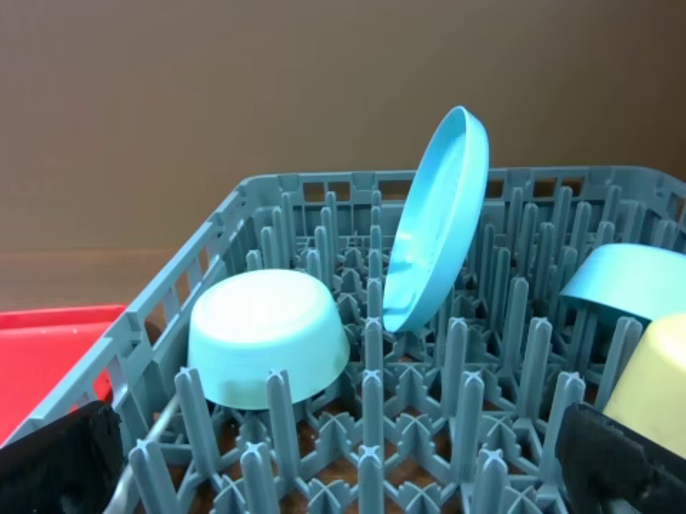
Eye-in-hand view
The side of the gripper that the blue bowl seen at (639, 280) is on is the right.
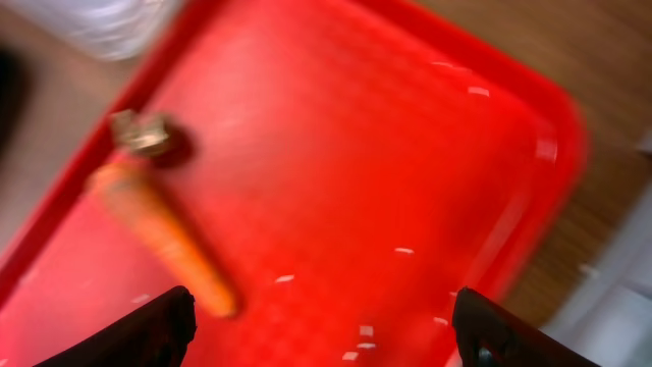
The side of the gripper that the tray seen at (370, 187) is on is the right.
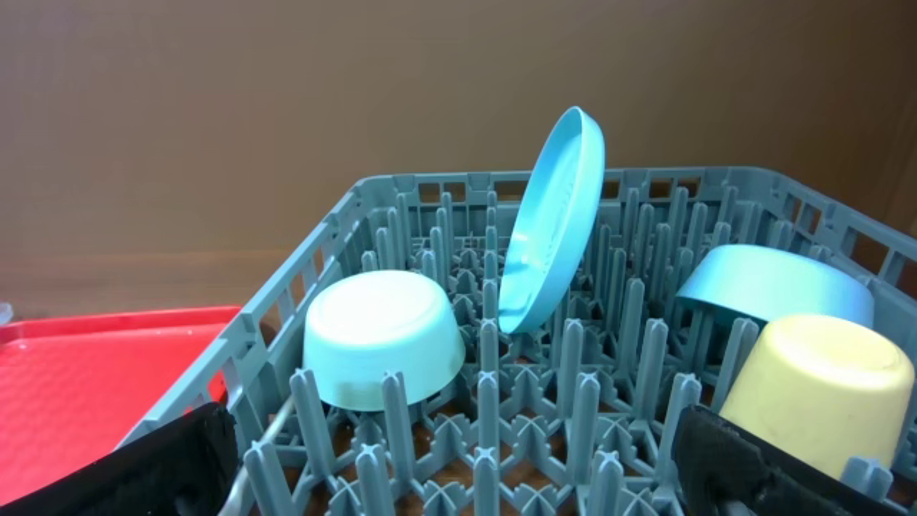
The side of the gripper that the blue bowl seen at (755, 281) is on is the right.
